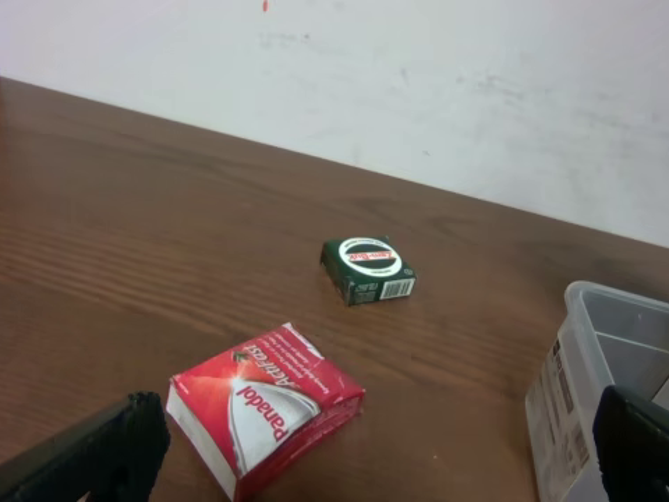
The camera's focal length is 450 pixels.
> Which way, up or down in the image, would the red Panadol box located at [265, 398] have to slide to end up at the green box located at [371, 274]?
up
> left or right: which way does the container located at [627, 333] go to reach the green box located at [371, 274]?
left
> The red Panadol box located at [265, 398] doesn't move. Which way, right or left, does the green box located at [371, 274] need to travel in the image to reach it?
left
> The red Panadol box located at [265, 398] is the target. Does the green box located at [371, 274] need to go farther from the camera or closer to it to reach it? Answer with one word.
closer
